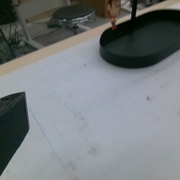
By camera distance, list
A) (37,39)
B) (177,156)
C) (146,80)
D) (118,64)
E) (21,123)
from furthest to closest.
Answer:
(37,39)
(118,64)
(146,80)
(177,156)
(21,123)

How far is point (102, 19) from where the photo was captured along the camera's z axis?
2.227 metres

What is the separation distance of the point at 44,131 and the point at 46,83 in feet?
0.370

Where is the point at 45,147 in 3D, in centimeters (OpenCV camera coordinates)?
(-6.3, 8.0, 22.7)

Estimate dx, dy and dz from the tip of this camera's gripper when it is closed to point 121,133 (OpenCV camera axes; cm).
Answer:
(3.6, 5.5, 11.8)

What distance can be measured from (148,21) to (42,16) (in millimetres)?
2246

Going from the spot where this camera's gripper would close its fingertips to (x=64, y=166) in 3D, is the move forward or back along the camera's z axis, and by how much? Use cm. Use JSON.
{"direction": "forward", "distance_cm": 9.3}

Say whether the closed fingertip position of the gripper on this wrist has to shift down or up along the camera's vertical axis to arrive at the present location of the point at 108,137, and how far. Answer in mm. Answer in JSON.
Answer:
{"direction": "down", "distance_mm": 59}

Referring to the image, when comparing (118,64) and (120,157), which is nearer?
(120,157)

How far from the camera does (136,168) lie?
196 mm

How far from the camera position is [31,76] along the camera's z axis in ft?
1.143

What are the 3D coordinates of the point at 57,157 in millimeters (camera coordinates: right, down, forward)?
(-43, 90, 214)

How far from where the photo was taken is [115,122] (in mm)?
246

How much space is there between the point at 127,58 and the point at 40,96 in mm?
181

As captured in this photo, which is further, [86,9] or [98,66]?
[86,9]

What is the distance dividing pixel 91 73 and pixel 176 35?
0.845 ft

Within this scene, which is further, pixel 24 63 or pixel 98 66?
pixel 24 63

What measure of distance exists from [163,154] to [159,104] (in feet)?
0.278

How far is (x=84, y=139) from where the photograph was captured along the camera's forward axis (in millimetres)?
231

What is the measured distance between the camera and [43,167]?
20.7cm

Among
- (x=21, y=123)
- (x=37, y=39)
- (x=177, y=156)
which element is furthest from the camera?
(x=37, y=39)

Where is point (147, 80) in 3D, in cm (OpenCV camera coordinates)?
(10.8, -1.9, 30.7)

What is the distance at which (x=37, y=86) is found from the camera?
32.5 cm

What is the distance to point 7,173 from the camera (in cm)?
20.6

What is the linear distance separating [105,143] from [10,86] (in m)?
0.229

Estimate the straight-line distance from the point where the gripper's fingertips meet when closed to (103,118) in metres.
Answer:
0.145

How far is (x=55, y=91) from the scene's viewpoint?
307 mm
